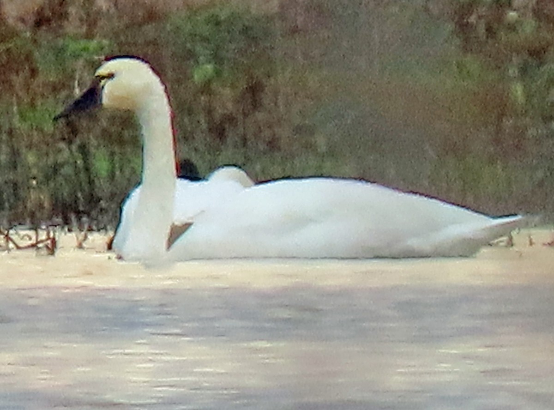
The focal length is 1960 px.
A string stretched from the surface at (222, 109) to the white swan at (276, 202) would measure 0.6 feet.
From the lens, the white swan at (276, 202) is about 11.4 feet away.
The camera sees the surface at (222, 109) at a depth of 11.6 feet.
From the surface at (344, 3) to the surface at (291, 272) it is 1.6 feet.
